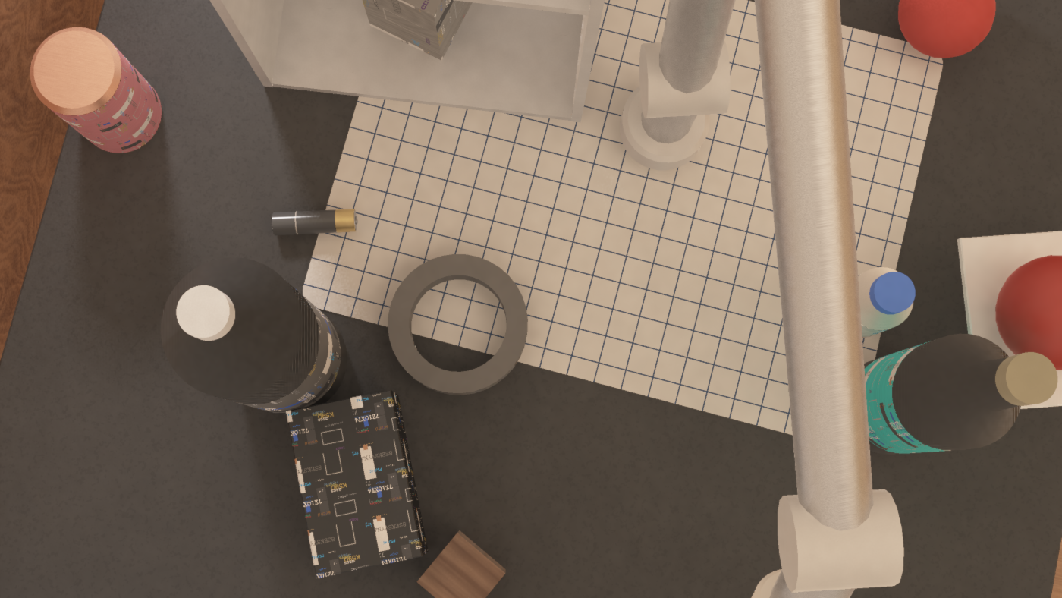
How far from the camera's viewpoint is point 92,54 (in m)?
0.975

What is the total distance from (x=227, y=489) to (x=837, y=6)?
633mm

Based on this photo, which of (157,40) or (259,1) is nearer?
(259,1)

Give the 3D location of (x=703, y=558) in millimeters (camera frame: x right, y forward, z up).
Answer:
(135, 1054, -203)

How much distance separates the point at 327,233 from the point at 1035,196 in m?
0.574

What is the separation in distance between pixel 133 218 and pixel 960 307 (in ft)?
2.192

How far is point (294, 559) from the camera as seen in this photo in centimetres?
104.9

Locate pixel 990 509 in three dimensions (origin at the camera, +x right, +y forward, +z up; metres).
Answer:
(0.362, 1.063, -0.166)

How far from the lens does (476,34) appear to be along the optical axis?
43.22 inches

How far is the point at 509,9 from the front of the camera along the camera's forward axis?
3.612ft

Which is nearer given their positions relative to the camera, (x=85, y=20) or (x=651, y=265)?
(x=651, y=265)

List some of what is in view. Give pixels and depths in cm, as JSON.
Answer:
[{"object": "bottle", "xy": [951, 394], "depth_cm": 84.8}, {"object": "battery", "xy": [314, 221], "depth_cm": 106.5}]

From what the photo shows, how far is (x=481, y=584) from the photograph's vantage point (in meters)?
1.003

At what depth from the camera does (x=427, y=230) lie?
3.557ft

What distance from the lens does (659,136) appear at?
1045 mm

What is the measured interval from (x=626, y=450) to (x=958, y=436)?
0.923 ft

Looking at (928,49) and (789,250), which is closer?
(789,250)

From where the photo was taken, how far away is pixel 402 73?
109.3cm
